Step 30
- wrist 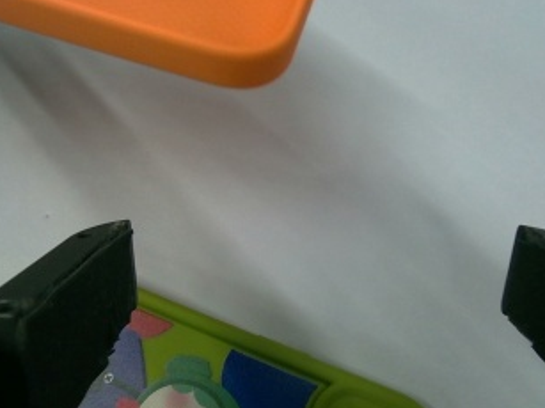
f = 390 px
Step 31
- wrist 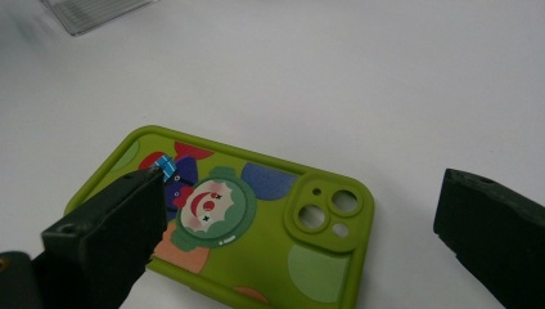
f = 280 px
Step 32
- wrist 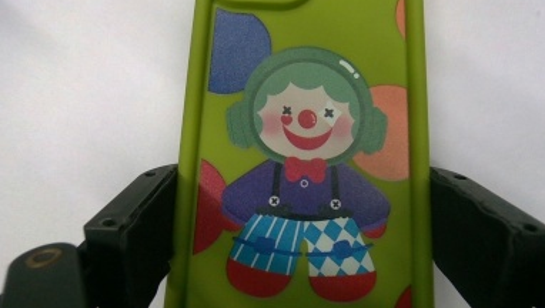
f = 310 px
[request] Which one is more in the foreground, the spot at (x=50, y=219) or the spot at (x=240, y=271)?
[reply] spot at (x=240, y=271)
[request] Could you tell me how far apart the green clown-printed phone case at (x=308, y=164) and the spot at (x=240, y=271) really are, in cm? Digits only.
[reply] 3.2
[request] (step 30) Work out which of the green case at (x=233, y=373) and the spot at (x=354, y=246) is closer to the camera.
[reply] green case at (x=233, y=373)
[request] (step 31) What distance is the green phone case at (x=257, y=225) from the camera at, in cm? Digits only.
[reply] 13.5
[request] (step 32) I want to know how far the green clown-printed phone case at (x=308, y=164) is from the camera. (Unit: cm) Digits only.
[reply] 8.2
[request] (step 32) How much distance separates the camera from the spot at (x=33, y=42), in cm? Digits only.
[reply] 13.0
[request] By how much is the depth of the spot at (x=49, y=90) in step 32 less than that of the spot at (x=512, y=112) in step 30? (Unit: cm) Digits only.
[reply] 5.5
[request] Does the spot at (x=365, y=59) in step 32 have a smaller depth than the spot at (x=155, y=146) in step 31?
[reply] Yes.
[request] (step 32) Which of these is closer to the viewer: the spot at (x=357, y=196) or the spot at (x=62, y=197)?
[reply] spot at (x=357, y=196)
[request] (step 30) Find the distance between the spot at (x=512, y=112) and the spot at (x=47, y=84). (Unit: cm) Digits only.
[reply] 22.9
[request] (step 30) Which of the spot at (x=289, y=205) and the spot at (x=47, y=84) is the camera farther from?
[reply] spot at (x=47, y=84)
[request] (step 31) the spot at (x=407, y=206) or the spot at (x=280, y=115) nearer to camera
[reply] spot at (x=407, y=206)
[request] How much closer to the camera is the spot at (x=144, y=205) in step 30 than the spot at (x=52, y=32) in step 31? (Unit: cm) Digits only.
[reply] 13.5
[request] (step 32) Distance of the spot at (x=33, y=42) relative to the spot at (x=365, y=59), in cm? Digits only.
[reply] 13.6
